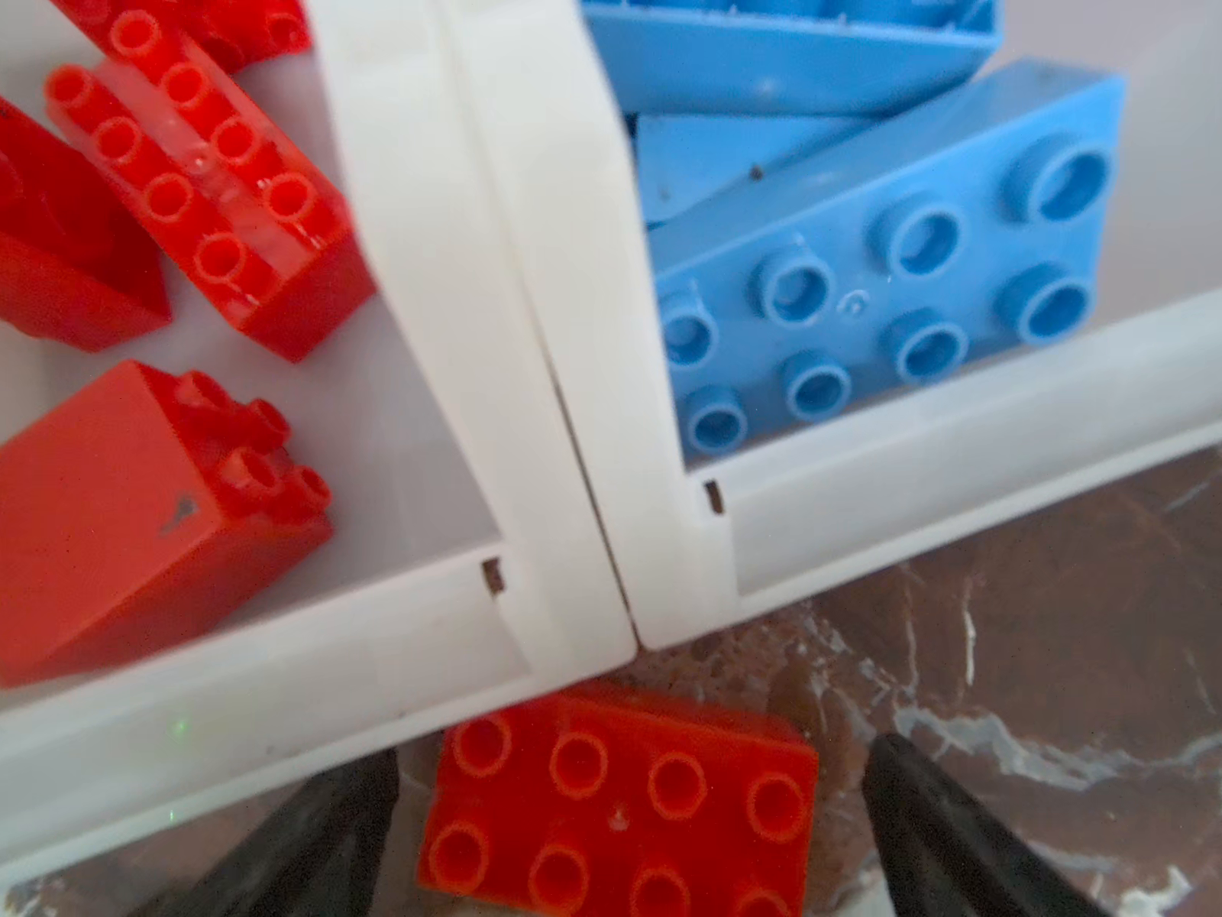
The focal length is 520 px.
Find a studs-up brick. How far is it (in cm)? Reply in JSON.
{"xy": [615, 800], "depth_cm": 8.8}
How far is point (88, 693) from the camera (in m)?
0.067
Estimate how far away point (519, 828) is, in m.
0.087
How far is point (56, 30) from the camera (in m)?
0.122
